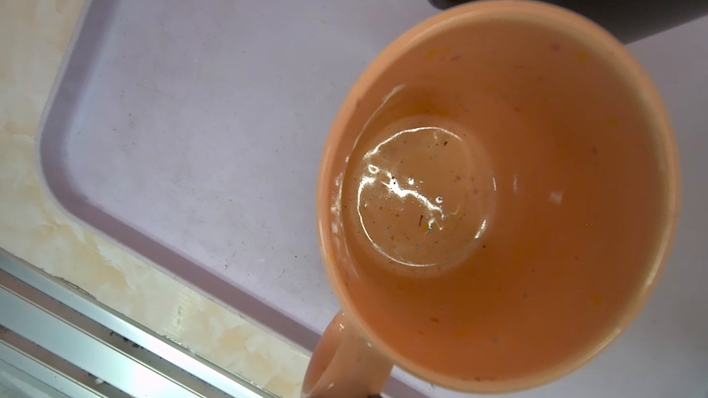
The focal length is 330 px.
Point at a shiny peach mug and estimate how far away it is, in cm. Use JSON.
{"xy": [435, 203], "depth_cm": 16.3}
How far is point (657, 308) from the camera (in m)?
0.176
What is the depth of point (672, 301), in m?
0.175
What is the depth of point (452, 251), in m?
0.165
